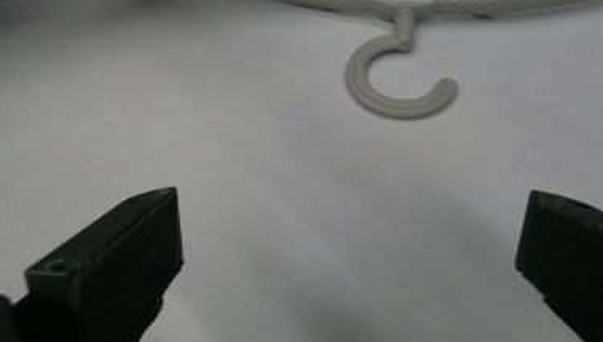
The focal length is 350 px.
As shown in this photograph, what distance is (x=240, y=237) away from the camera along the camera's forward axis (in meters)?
0.159

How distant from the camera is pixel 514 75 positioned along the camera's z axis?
0.199 m

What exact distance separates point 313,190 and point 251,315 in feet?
0.204

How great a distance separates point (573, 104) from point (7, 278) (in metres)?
0.294

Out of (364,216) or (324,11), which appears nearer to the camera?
(364,216)

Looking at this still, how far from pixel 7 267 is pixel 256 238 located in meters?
0.113

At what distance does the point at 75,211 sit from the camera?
6.82 inches

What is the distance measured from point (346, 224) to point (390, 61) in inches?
4.46

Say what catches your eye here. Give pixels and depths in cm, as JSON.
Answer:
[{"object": "hook", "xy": [401, 109], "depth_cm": 18.9}]

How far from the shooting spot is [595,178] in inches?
6.29

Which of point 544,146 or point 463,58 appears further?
point 463,58

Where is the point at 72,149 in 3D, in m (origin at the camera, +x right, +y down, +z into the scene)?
(-0.127, -0.012, 0.196)

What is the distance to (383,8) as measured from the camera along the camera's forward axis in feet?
0.767

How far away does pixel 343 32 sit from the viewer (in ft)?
0.766

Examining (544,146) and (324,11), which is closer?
(544,146)

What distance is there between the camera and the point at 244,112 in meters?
0.201

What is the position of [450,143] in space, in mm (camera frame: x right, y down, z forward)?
(78, -15, 177)

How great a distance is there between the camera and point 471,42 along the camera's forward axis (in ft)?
0.716
